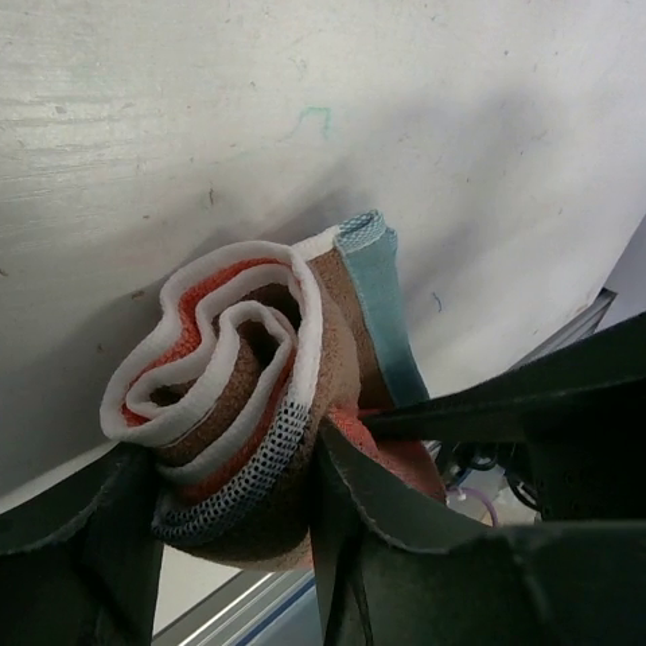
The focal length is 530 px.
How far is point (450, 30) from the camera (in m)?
0.154
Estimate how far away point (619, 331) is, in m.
0.148
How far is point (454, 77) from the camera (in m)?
0.169
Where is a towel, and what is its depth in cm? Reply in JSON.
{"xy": [277, 339], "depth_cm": 12.1}
